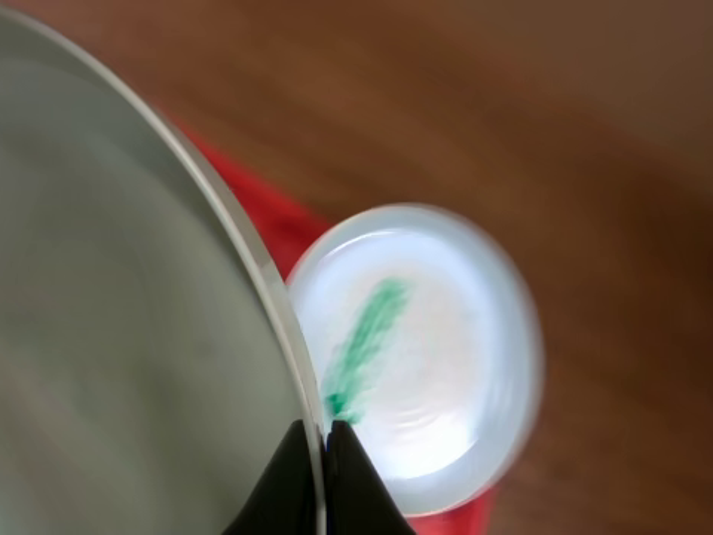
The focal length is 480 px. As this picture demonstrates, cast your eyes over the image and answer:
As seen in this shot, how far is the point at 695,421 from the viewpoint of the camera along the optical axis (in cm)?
49.6

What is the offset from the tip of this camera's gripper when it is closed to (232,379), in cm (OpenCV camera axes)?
(-1.9, -1.1, 0.5)

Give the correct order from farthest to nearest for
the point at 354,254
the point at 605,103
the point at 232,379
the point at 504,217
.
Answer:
the point at 605,103
the point at 504,217
the point at 354,254
the point at 232,379

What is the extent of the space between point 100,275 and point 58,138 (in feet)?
0.10

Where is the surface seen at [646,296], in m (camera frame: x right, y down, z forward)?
(0.297, 0.030, 0.515)

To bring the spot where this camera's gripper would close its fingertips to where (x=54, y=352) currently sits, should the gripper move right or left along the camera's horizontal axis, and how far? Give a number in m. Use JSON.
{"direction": "left", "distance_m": 0.067}

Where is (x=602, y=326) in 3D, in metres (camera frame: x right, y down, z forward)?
(0.227, 0.054, 0.464)

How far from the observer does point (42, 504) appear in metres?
0.12

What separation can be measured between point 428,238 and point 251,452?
0.859 ft

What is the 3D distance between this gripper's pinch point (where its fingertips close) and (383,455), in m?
0.22

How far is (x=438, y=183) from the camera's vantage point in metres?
0.41

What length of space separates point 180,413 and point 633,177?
0.60 meters

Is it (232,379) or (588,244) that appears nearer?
(232,379)

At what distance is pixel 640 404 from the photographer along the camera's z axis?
460 millimetres

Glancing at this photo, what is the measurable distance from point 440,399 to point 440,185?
0.576 feet

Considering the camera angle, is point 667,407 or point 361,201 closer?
point 361,201

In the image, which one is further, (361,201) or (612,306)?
(612,306)

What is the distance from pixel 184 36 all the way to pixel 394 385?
0.28 meters

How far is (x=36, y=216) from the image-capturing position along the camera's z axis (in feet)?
0.35

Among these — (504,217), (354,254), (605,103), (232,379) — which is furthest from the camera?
(605,103)

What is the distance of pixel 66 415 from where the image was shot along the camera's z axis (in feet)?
0.38

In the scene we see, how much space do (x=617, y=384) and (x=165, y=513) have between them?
1.452ft

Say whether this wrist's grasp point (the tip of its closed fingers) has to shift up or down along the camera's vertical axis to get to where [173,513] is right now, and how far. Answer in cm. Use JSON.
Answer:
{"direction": "down", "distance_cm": 2.3}

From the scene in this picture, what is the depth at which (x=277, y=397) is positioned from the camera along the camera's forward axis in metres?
0.10

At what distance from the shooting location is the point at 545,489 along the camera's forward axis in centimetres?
37.2

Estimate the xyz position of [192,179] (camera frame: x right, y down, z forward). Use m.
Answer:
(-0.033, -0.018, 0.095)

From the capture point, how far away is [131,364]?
108mm
